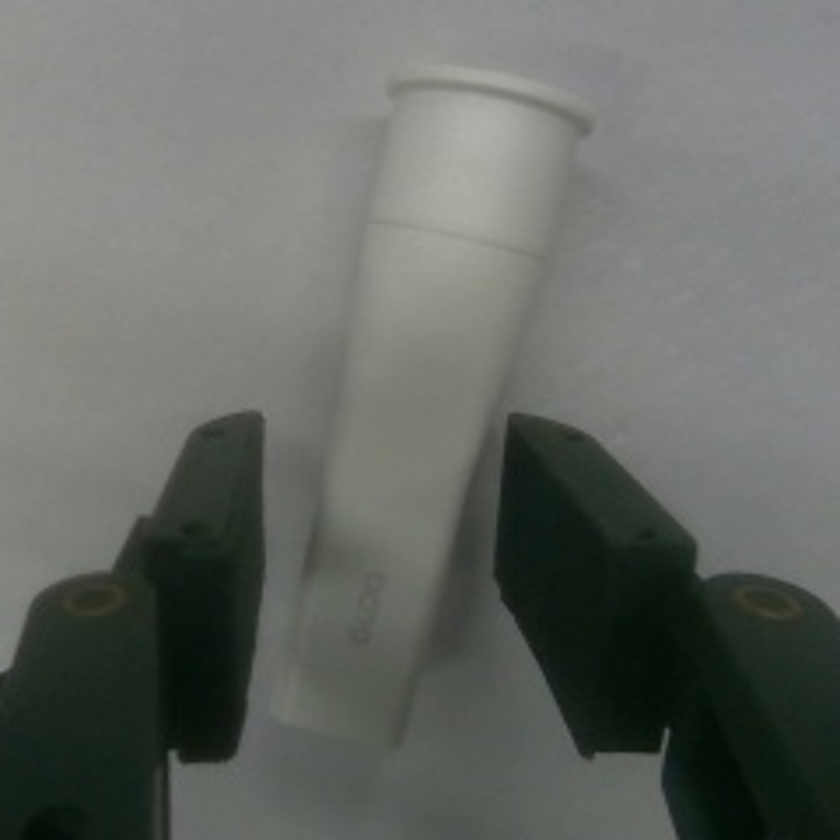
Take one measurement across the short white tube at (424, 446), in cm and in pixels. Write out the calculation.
Physical size ≈ 8.8 cm
Opposite edges: (368, 741), (496, 74)
Size in pixels = √((496 − 368)² + (741 − 74)²) = 679 px
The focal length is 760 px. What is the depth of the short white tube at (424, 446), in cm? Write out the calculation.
Depth = focal length × physical size ÷ size in pixels = 760 × 8.8 ÷ 679 = 9.8 cm
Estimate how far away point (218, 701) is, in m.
0.074
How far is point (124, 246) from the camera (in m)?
0.120
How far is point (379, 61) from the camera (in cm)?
11.2
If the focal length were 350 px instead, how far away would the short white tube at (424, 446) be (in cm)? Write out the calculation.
Depth = focal length × physical size ÷ size in pixels = 350 × 8.8 ÷ 679 = 4.5 cm
